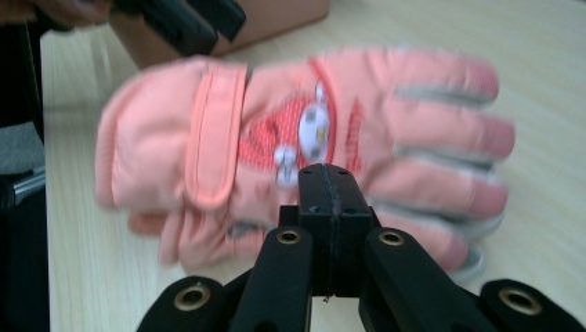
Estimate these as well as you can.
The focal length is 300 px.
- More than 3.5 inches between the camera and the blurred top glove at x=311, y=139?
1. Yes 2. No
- 1
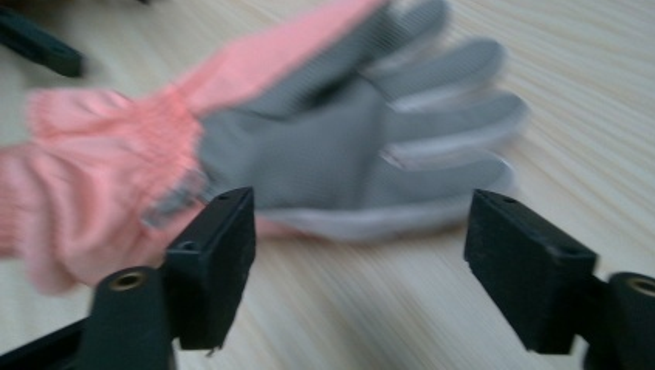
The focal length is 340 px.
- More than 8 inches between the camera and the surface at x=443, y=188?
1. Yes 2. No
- 2
